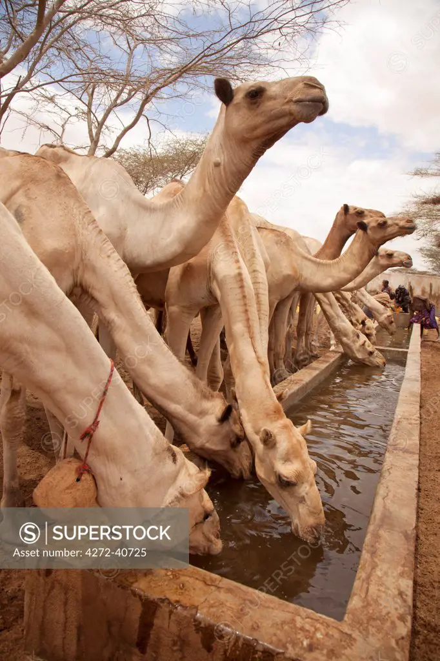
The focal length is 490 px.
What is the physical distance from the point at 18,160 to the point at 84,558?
9.63 feet

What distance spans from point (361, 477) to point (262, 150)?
10.0 ft

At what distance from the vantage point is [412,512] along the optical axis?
3.41 meters

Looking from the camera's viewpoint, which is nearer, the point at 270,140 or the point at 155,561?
the point at 155,561

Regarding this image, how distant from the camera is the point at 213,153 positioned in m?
4.18

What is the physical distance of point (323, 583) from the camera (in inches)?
118

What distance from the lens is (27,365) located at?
2104 millimetres

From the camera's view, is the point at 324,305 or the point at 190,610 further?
the point at 324,305

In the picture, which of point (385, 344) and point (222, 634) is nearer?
point (222, 634)

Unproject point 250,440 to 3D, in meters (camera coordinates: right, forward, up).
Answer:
(0.22, 3.61, -0.80)

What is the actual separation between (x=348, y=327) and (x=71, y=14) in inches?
303

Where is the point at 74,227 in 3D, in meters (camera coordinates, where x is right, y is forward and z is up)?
(-1.02, 3.45, 0.72)

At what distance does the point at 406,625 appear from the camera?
7.22 ft

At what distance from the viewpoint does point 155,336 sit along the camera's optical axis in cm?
328

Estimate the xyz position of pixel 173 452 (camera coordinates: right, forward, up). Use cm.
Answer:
(-22, 230, -57)

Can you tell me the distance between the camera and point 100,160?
5125 mm

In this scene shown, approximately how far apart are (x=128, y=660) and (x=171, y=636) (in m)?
0.24

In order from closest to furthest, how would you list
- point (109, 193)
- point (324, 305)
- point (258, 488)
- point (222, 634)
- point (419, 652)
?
point (222, 634) < point (419, 652) < point (258, 488) < point (109, 193) < point (324, 305)

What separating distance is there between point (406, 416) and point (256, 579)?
12.0 ft

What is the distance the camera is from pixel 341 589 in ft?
9.69

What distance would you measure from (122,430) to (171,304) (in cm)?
323

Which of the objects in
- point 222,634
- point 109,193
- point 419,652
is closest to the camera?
point 222,634

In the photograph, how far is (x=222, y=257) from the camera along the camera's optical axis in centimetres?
448
